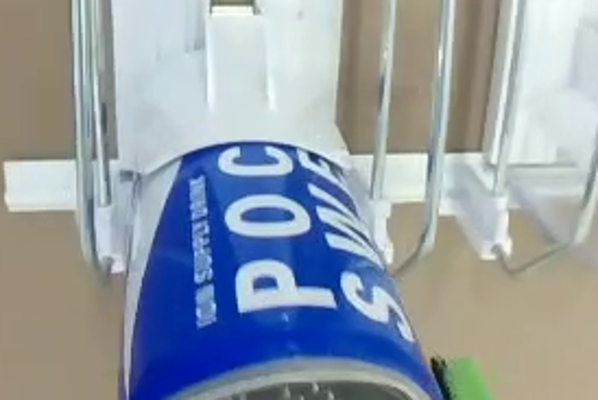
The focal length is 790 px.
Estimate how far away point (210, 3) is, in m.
0.200
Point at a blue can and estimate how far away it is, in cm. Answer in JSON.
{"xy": [276, 337], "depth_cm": 10.6}
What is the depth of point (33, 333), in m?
0.270
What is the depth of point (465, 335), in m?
0.276
